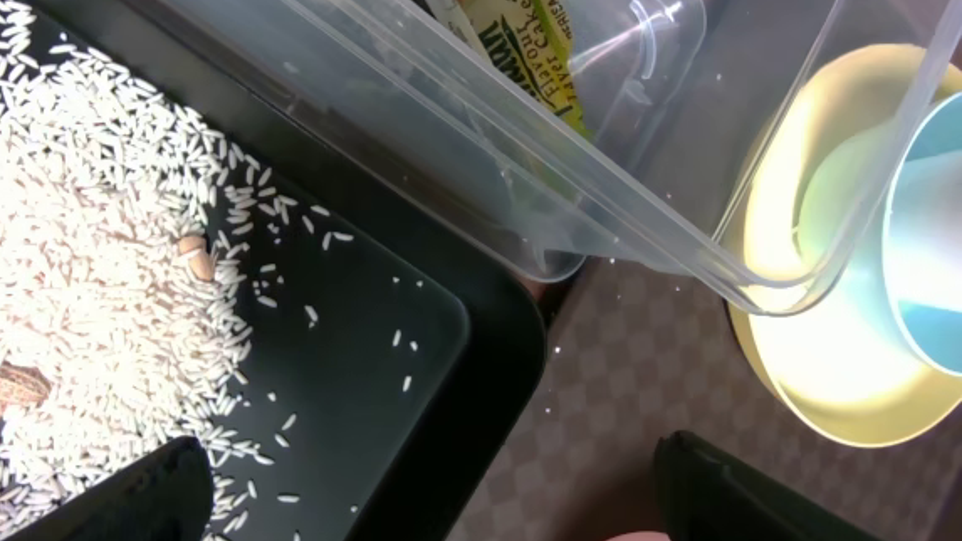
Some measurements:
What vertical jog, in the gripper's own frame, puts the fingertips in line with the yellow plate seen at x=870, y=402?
Move 0.104 m down.
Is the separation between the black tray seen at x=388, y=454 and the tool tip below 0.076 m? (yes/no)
No
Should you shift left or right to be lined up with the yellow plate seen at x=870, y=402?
That's right.
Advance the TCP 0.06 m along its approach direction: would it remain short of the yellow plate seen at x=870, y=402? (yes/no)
Yes
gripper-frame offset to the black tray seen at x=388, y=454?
The gripper should go 0.014 m left, 0.078 m down and 0.081 m forward.
